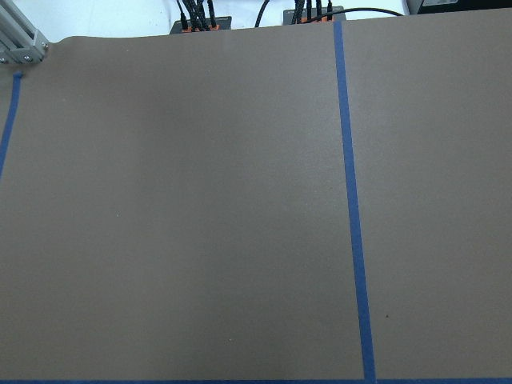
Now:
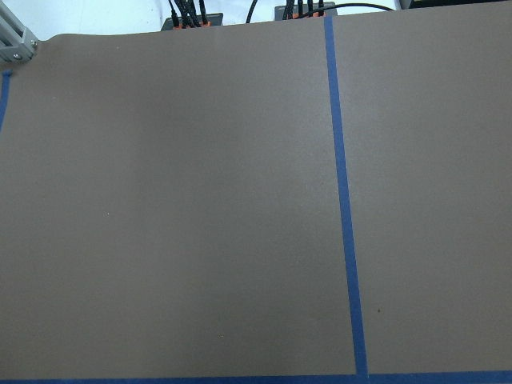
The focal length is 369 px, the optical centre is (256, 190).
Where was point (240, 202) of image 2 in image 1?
[248, 206]
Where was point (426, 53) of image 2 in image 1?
[435, 58]
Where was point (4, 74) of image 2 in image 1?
[15, 76]
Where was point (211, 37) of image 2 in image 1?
[220, 41]
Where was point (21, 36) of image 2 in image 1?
[32, 38]
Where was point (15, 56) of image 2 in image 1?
[26, 58]
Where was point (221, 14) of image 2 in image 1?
[229, 18]
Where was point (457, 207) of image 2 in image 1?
[465, 213]
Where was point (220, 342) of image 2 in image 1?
[228, 345]
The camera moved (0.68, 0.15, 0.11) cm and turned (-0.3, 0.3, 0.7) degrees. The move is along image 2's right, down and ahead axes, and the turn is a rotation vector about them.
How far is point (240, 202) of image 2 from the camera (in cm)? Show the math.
In image 1: (248, 206)
Lens distortion: small
Corrected for the turn = (248, 206) rotated by (0.3, -0.3, -0.7) degrees = (246, 204)
Parallax in x = 246 − 240 = 6 px, too small to triangulate
Estimated depth ≈ 38.4 cm
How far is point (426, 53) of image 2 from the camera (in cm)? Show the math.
In image 1: (435, 58)
Lens distortion: small
Corrected for the turn = (435, 58) rotated by (0.3, -0.3, -0.7) degrees = (431, 54)
Parallax in x = 431 − 426 = 5 px, too small to triangulate
Estimated depth ≈ 42.3 cm
